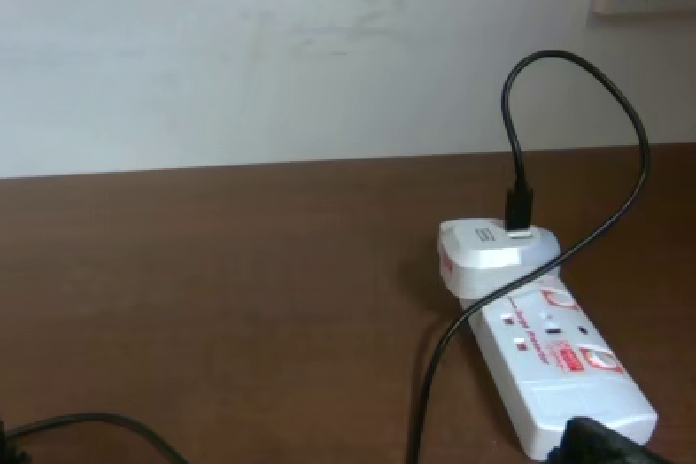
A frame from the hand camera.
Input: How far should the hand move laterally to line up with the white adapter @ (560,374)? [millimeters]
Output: Right: 143mm.
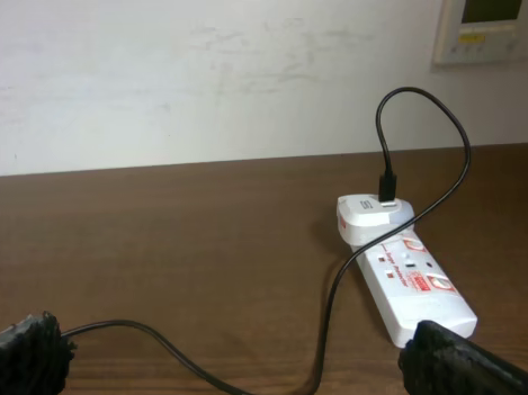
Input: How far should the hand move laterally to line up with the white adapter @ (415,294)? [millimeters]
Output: Right: 144mm.
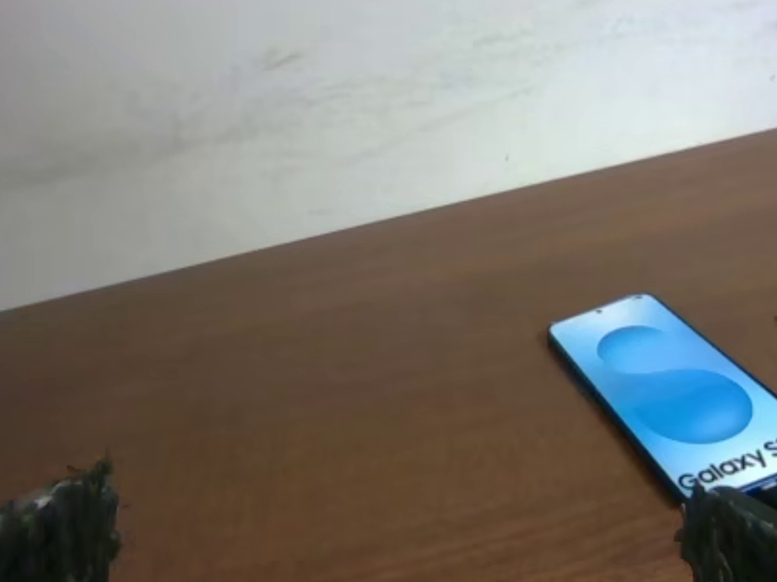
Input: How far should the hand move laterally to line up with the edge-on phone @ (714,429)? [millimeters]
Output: Right: 149mm.
